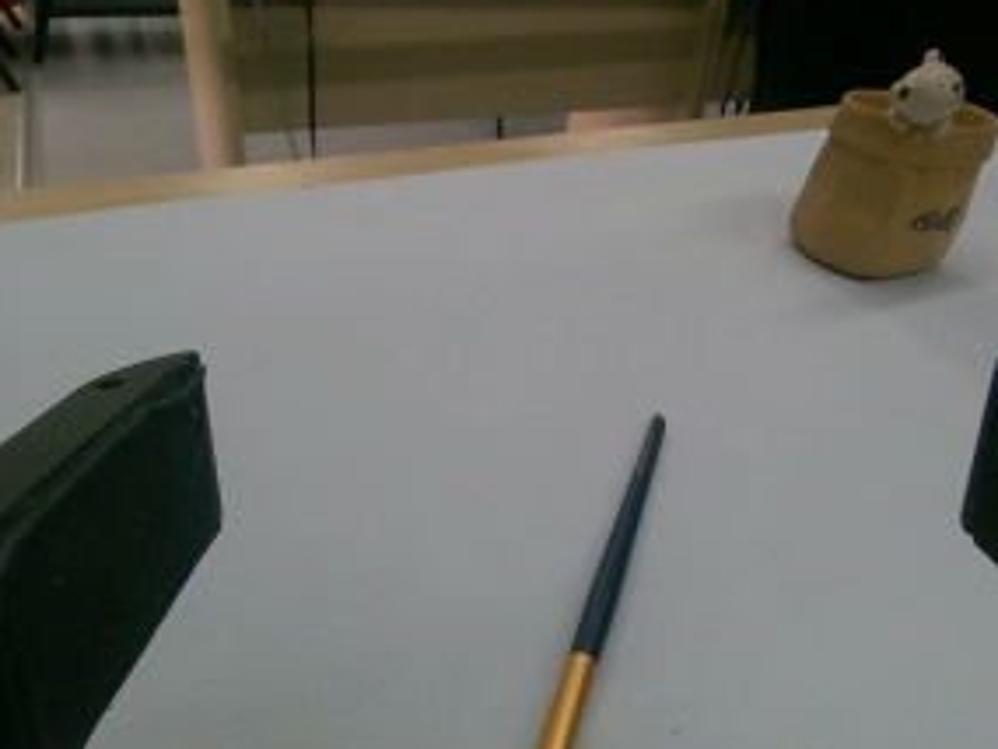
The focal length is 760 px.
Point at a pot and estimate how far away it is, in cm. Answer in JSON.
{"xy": [894, 187], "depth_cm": 35.6}
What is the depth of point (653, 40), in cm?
185.8
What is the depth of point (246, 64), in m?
1.47
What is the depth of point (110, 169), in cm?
218.1
